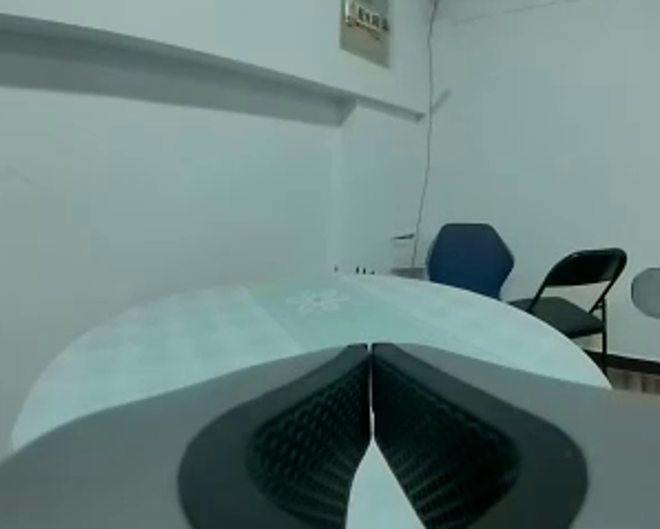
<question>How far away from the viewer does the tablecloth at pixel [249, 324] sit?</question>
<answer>73.9 cm</answer>
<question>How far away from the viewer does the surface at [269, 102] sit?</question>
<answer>127.1 cm</answer>
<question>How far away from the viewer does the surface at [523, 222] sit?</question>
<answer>172.5 cm</answer>
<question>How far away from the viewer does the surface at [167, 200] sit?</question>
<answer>108.2 cm</answer>
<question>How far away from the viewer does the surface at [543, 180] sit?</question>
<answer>158.7 cm</answer>
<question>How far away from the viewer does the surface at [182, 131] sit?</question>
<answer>105.3 cm</answer>
